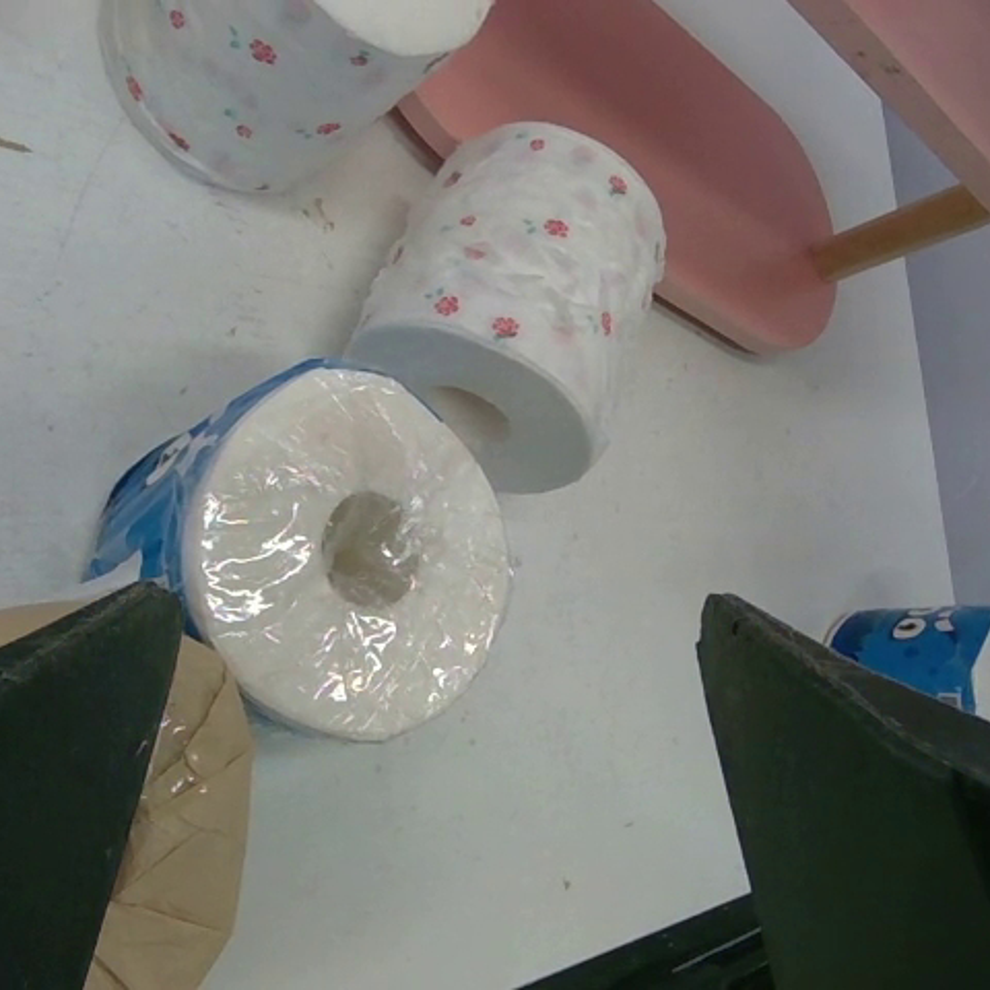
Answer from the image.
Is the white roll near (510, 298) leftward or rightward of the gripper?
The answer is right.
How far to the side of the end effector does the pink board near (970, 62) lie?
22.3 centimetres right or so.
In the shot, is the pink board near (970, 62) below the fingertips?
No.
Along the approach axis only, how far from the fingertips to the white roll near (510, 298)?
17.9 centimetres along the approach axis.
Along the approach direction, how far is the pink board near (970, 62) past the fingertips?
31.7 centimetres in the pointing direction.
